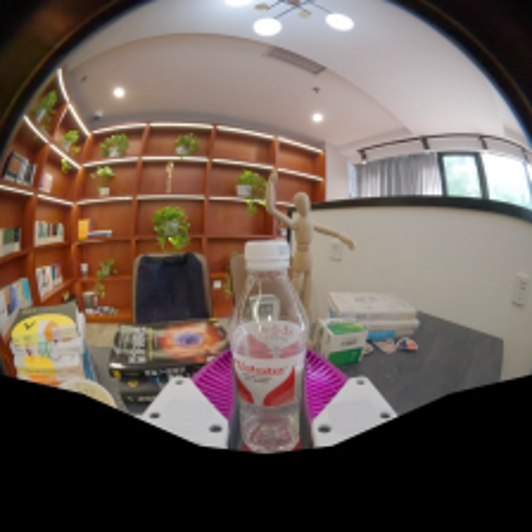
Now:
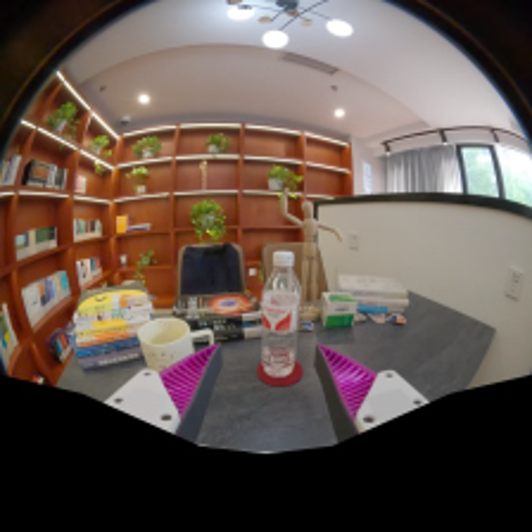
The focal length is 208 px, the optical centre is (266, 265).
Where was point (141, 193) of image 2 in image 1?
[104, 196]
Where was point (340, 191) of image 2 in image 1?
[312, 199]
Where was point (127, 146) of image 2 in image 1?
[95, 143]
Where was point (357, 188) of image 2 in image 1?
[330, 196]
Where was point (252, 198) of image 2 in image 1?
[219, 204]
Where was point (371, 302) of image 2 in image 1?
[377, 327]
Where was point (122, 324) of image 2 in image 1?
[49, 366]
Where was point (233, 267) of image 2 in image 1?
[196, 280]
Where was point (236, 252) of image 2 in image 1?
[199, 263]
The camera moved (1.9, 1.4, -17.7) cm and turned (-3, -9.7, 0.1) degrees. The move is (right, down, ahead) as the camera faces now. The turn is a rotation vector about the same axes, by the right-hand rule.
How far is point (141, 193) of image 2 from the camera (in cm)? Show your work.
Match in image 1: (104, 196)
Lens distortion: too large to triangulate
Depth by eye ≈ 199.0 cm
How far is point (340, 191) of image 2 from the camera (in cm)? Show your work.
Match in image 1: (312, 199)
Lens distortion: too large to triangulate
Depth by eye ≈ 280.3 cm
